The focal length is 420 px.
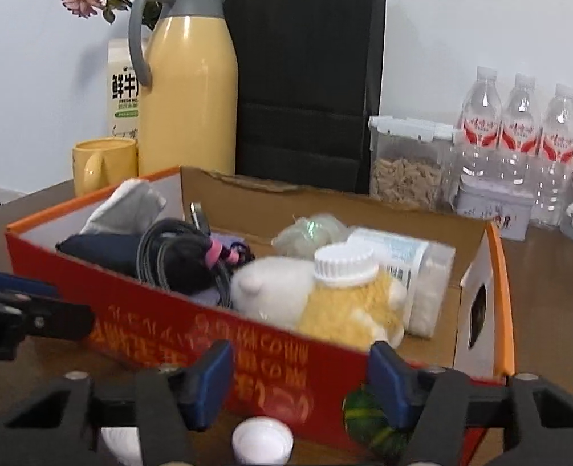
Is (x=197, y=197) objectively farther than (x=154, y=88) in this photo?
No

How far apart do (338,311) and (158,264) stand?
0.113m

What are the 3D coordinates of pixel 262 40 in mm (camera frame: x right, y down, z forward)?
(-38, -287, 589)

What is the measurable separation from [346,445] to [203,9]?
514 millimetres

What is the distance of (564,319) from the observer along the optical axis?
1.060 feet

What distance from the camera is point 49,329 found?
0.541 feet

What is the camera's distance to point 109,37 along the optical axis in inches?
31.66

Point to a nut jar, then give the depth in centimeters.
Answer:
[406,162], 53.9 centimeters

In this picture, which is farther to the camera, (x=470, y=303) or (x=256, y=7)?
(x=256, y=7)

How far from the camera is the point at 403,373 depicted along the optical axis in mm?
98

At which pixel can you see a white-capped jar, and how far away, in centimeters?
(345, 265), 24.5 centimeters

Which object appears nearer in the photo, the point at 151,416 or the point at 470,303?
the point at 151,416

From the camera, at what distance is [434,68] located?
602 millimetres

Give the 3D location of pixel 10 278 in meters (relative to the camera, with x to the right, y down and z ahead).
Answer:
(-0.146, 0.023, 0.189)

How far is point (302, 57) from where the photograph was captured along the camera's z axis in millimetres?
571

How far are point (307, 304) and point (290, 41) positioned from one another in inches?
17.71

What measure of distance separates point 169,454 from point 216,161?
0.515 meters

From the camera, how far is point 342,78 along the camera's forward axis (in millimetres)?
552

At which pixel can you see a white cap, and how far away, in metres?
(261, 442), 0.189 metres

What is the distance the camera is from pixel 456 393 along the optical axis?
0.264 feet
